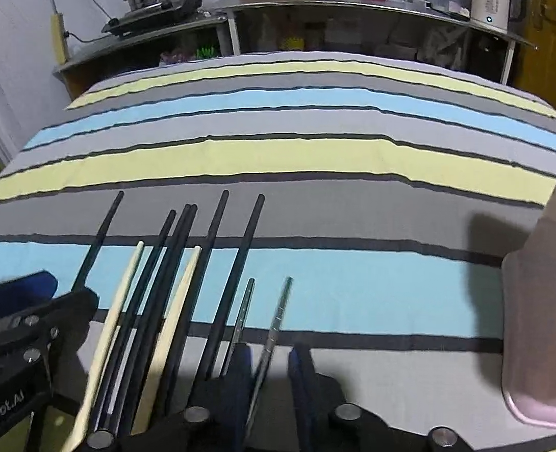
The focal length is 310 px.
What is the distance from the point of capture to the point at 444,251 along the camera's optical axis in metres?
0.150

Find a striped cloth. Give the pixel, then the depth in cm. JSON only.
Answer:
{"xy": [372, 218], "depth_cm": 16.8}

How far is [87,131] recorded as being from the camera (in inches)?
11.74

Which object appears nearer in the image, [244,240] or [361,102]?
[244,240]

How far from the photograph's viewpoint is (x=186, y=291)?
146 mm

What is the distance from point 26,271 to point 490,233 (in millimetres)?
305

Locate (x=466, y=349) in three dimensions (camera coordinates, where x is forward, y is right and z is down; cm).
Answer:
(11.3, 8.5, 5.1)

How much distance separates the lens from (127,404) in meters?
0.107

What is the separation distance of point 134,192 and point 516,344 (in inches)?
9.64

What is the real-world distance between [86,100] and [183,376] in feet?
1.495

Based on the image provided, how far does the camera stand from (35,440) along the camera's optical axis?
0.300 ft

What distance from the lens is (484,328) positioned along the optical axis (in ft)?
0.390

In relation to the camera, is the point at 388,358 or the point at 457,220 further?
the point at 457,220

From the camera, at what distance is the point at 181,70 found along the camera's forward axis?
0.398 metres

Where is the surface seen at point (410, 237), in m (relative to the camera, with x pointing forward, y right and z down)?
(0.158, 0.071, 0.004)

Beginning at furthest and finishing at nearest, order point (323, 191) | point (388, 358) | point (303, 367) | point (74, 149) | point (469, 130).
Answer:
point (74, 149)
point (469, 130)
point (323, 191)
point (388, 358)
point (303, 367)

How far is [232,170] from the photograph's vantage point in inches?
8.19
